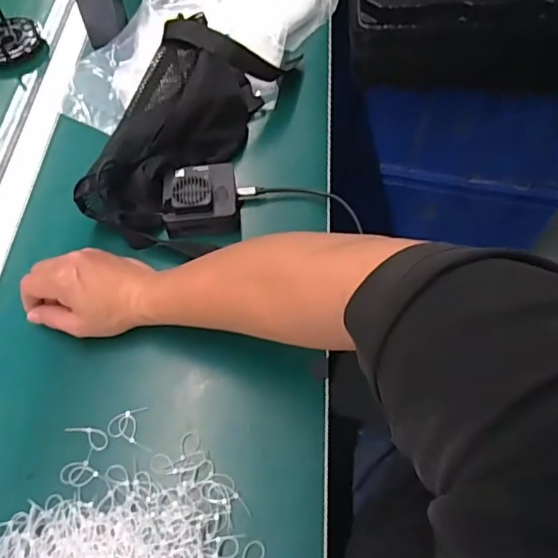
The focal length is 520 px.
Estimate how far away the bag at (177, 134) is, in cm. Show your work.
Endpoints: (245, 48), (134, 248)
True size ≈ 25.7 cm
Apparent size = √((245 − 134)² + (248 − 48)²) = 229 px
Distance from the camera = focal length × true size ÷ apparent size = 520 × 25.7 ÷ 229 = 58.4 cm
